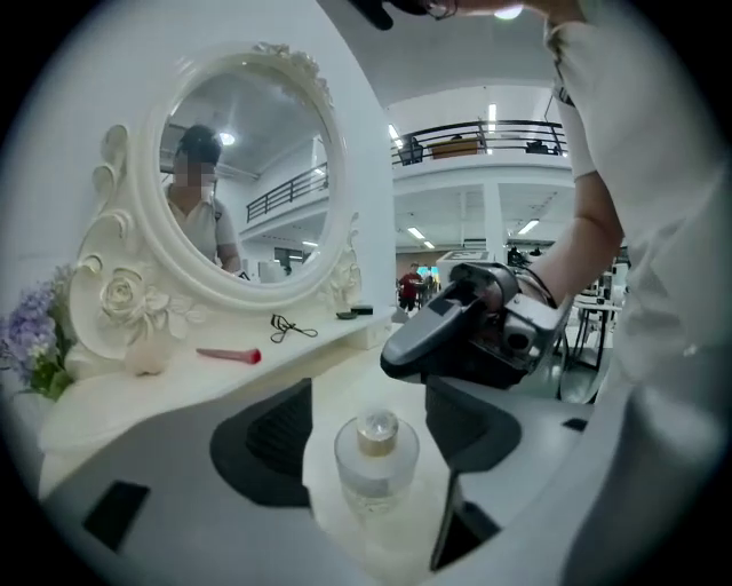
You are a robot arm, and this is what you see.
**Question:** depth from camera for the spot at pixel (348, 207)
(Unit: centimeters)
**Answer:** Roughly 50.1 cm

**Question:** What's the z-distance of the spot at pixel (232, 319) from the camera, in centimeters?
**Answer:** Roughly 24.0 cm

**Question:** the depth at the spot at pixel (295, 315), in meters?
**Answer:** Roughly 0.354 m

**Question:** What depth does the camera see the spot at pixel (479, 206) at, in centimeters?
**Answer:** Roughly 283.9 cm

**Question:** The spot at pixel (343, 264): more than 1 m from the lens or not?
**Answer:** Nope

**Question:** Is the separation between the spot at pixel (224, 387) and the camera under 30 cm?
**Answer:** Yep

